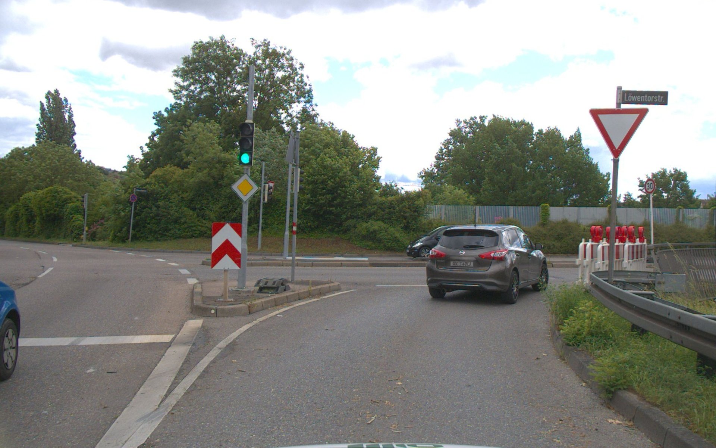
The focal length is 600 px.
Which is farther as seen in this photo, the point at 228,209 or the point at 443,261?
the point at 228,209

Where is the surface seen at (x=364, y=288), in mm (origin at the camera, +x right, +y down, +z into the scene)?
(26, 1516, 14039)

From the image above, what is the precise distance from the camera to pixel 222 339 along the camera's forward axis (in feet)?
25.8

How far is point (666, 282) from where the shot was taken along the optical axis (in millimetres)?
10034

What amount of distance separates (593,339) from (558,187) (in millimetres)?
47892

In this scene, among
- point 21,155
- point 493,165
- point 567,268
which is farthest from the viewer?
point 21,155

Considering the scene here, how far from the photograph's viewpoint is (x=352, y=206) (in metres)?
32.4

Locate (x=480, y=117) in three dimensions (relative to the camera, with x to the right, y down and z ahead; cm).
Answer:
(1408, -1192, 7300)

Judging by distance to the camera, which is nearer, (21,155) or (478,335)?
(478,335)

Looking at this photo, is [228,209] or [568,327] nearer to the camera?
[568,327]

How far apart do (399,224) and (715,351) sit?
1084 inches

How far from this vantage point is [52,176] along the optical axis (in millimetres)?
58813

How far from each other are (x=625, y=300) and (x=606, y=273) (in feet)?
9.14

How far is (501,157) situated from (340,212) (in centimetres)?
2547

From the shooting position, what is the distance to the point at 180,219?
107 feet

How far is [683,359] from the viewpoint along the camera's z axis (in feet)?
18.8

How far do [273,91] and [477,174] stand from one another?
85.0 ft

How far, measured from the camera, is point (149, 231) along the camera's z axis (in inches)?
1315

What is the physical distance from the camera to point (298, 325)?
901cm

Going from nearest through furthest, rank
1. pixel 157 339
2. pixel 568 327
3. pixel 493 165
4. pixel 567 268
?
pixel 568 327, pixel 157 339, pixel 567 268, pixel 493 165

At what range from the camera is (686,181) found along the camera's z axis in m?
76.8

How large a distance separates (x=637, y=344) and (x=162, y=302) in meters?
8.19

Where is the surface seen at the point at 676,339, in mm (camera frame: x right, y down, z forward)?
(2884, 1041, 5550)
